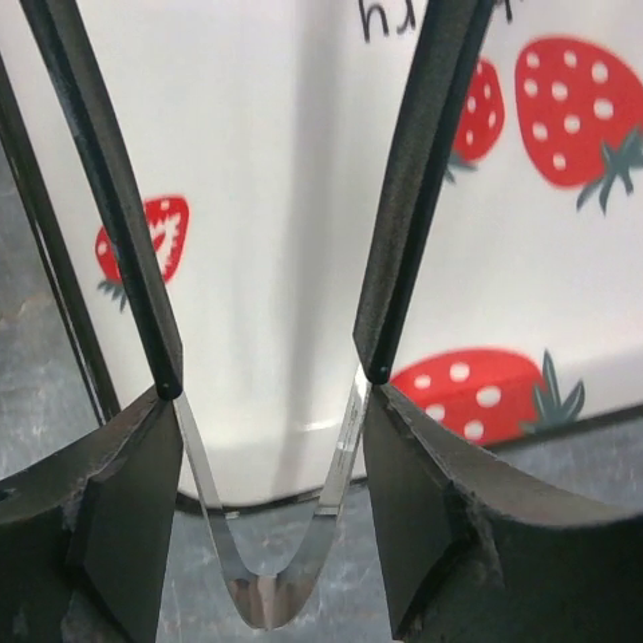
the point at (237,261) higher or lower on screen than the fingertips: Higher.
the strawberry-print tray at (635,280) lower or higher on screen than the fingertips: Higher.
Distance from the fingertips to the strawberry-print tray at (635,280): 15.7 cm.
